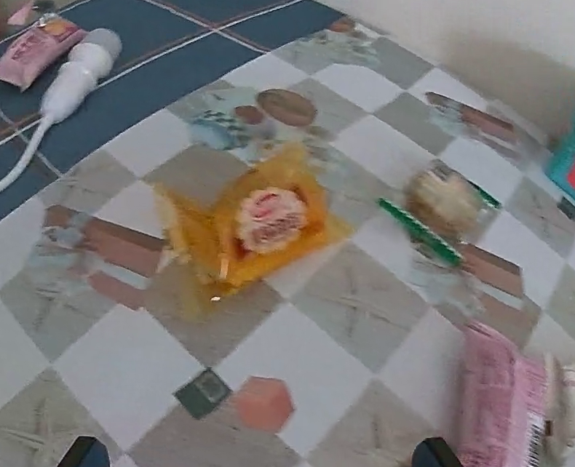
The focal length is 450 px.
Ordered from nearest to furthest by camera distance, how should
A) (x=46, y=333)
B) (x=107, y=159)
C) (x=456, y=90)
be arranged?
1. (x=46, y=333)
2. (x=107, y=159)
3. (x=456, y=90)

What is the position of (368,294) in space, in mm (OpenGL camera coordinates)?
(48, -35, -261)

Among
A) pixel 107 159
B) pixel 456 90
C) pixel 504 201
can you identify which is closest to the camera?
pixel 107 159

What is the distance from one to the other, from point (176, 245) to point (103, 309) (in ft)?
0.187

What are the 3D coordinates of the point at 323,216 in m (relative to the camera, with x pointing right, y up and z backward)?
(0.020, 0.010, -0.253)

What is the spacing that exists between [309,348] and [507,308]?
140mm

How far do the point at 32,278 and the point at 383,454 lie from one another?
227 mm

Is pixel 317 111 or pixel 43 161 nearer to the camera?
pixel 43 161

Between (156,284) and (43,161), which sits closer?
(156,284)

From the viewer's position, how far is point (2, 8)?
41.16 inches

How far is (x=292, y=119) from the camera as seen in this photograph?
34.7cm

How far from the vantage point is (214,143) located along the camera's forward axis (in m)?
0.321

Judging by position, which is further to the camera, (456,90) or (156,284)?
(456,90)

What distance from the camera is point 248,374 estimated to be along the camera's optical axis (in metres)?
0.223

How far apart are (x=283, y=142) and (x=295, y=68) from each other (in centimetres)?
10.8

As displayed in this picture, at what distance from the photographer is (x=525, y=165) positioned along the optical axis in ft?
1.192

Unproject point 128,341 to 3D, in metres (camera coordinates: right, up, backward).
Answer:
(-0.086, -0.056, -0.225)

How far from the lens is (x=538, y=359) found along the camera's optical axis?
0.816ft

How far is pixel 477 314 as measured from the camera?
0.863ft

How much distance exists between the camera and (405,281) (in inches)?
10.62

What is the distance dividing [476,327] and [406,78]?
27.0 centimetres

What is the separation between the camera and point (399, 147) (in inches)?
13.60

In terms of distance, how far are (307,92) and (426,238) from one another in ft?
0.550
